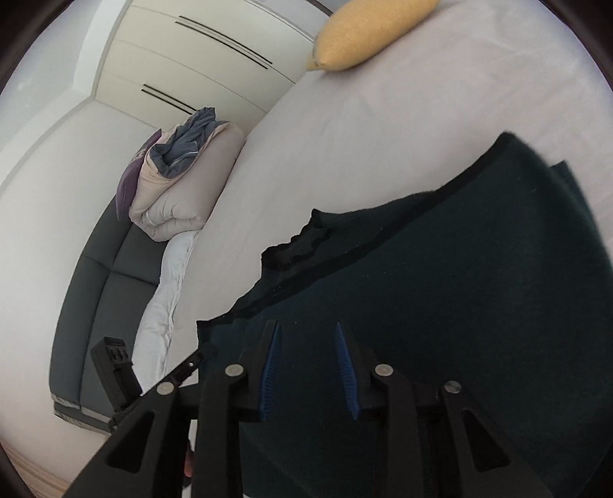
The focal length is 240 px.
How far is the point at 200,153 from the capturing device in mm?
985

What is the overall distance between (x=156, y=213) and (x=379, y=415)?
4.241ft

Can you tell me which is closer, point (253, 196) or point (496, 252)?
point (496, 252)

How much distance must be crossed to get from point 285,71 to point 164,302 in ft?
6.660

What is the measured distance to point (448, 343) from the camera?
0.098 metres

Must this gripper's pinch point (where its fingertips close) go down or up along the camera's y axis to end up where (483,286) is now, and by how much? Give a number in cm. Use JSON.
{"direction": "up", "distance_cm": 2.5}

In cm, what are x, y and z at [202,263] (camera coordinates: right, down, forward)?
(-33.4, -0.2, 69.5)

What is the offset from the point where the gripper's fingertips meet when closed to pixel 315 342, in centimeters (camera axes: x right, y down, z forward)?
(0.5, 2.1, 3.7)

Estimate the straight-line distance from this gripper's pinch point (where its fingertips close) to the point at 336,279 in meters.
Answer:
0.059

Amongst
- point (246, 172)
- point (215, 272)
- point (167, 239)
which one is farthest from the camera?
point (167, 239)

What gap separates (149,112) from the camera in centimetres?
165.8

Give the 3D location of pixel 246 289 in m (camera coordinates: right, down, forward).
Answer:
(-0.093, 0.039, 0.349)

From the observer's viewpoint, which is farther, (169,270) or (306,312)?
(169,270)

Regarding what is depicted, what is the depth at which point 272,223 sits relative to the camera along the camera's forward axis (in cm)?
36.9

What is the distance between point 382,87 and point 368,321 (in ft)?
1.121

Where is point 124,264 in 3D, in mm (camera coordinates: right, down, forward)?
(-1163, -2, 1161)

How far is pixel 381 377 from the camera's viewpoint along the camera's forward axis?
2.86 inches

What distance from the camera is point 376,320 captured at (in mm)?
137

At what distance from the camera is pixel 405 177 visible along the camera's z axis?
0.183 meters

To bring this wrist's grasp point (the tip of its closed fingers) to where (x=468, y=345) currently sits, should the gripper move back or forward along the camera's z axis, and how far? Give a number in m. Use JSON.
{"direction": "back", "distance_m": 0.040}

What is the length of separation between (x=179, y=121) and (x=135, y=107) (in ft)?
1.996

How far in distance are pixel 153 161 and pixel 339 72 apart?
0.844 m

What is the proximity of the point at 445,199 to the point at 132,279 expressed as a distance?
1.576 meters

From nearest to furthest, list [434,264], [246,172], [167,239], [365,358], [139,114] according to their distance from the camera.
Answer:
[365,358] < [434,264] < [246,172] < [167,239] < [139,114]

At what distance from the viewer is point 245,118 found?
6.292 ft

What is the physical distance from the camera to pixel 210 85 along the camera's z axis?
5.158 feet

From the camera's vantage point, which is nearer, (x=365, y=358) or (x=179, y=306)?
(x=365, y=358)
